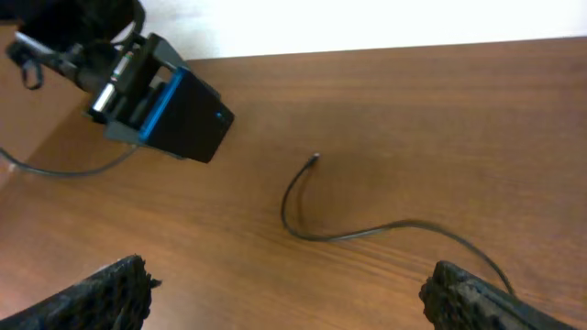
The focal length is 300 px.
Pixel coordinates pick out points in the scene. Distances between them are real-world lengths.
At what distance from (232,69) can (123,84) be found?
44.5 cm

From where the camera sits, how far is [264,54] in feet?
2.295

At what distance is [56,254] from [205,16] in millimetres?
573

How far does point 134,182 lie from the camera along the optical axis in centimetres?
59.6

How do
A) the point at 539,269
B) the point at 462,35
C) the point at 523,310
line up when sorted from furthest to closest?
the point at 462,35
the point at 539,269
the point at 523,310

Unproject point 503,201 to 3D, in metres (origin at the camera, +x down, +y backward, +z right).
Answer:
(0.043, -0.345, 0.248)

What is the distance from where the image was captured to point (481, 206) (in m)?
0.350

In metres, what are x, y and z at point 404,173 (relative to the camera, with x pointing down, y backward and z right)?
(0.013, -0.409, 0.157)

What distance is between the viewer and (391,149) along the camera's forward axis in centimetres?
43.8

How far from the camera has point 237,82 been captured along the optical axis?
67.7cm

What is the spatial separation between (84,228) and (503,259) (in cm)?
67.1

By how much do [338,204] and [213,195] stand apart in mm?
217

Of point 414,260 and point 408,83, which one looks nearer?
point 414,260

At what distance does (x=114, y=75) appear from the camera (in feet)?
0.984

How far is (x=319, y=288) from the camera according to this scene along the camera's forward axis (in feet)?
1.179

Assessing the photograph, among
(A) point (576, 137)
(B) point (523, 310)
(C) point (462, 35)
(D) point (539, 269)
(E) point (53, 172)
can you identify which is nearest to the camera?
(B) point (523, 310)

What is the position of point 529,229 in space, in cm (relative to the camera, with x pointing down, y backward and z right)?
(7.1, -32.0, 25.9)

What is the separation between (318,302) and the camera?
351 mm

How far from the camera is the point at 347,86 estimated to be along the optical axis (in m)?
0.547

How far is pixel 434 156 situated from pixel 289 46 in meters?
0.402

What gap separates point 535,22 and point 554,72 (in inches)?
3.46

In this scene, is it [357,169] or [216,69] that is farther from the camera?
[216,69]

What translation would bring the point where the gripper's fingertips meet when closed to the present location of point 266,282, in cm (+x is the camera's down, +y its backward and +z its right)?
(11.9, -29.1, -3.2)

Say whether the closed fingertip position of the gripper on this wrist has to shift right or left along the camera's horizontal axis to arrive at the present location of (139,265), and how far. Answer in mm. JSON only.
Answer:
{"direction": "left", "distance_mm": 47}

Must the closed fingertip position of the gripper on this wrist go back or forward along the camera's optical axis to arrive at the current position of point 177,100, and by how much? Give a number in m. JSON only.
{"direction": "forward", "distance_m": 0.169}

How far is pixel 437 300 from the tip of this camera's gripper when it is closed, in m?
0.046
